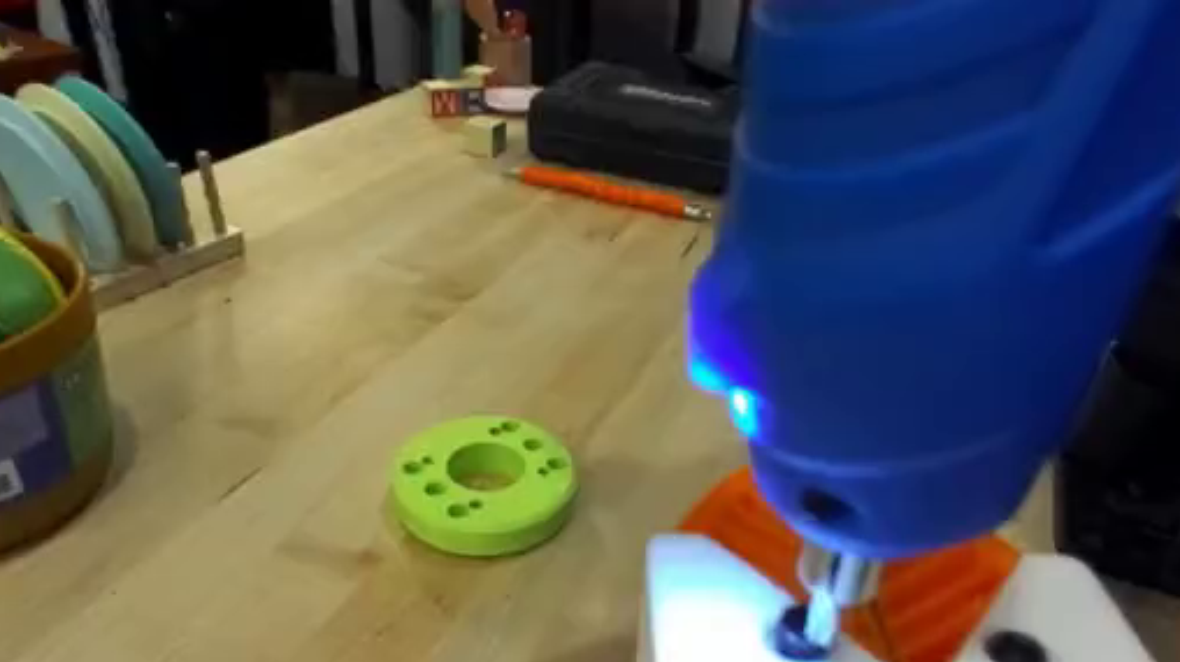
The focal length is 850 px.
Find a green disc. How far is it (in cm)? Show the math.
Location: (481, 472)
Edges: (391, 486), (574, 486)
Size in the image = 574 − 391 = 183 px
Physical size ≈ 8.6 cm
Depth = focal length × physical size / size in the image = 850 × 8.6 / 183 = 39.9 cm
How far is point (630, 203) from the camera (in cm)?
74.4
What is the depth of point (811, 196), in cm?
9.4
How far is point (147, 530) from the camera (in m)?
0.386
